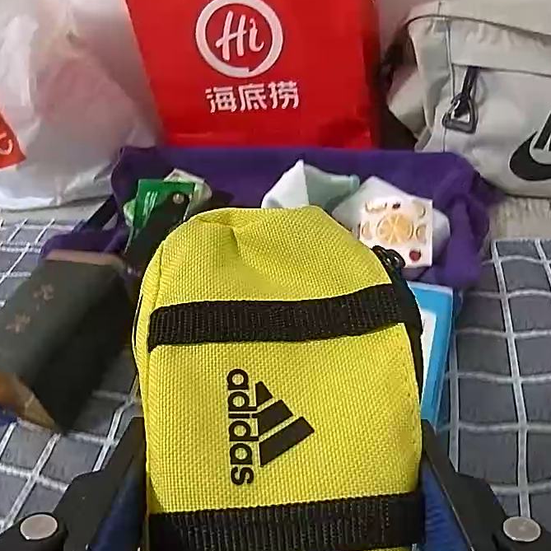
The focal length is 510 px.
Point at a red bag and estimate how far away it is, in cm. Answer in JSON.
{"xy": [253, 12], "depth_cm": 40.8}
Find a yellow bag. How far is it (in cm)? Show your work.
Position in the image: (276, 339)
Endpoints: (146, 433), (420, 442)
Size in pixels = sqrt((420 - 146)^2 + (442 - 433)^2) = 274 px
Actual size: about 5.5 cm
Distance = focal length * actual size / size in pixels = 510 * 5.5 / 274 = 10.2 cm
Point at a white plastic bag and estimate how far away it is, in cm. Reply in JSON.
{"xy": [43, 124], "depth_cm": 45.0}
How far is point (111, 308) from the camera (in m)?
0.35
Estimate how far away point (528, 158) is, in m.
0.41
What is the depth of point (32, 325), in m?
0.31
